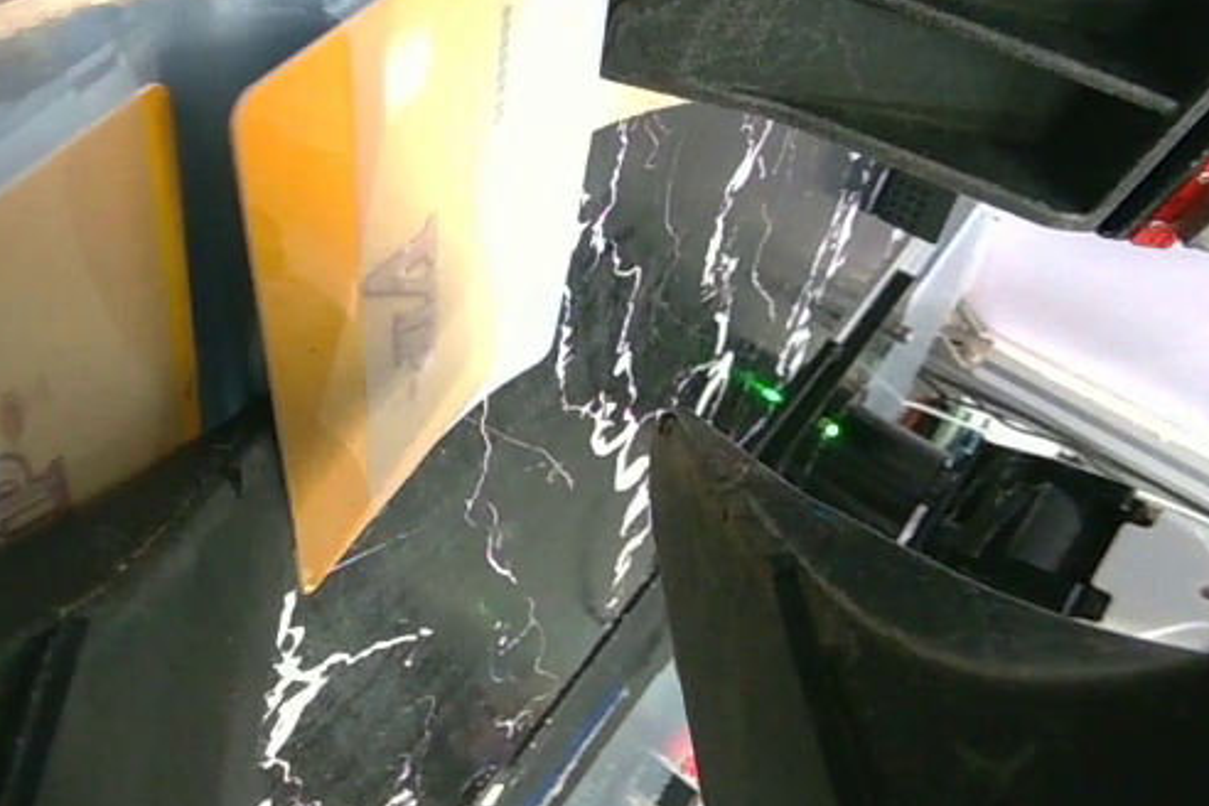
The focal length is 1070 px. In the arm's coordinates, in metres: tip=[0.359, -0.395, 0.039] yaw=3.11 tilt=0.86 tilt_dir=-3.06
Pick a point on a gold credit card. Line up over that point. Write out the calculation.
Gold credit card: at (409, 222)
Where the gripper would land: (414, 381)
Offset right in the image ≈ 0.000 m
Offset up in the image ≈ 0.031 m
Image right, in the arm's axes = (cos(yaw), sin(yaw)) = (cos(3.11), sin(3.11)) = (-1.000, 0.032)
Image up, in the arm's axes = (-sin(yaw), cos(yaw)) = (-0.032, -1.000)
Move = offset right · image right + offset up · image up = 0.000 · (-1.000, 0.032) + 0.031 · (-0.032, -1.000) = (-0.001, -0.031) m
Goal = tip + move = (0.359, -0.395) + (-0.001, -0.031) = (0.358, -0.426) m
Length of the move = √((-0.001)² + (-0.031)²) = 0.031 m
Lined up before moving (within 0.02 m)? 0.031 ≥ 0.02, so no
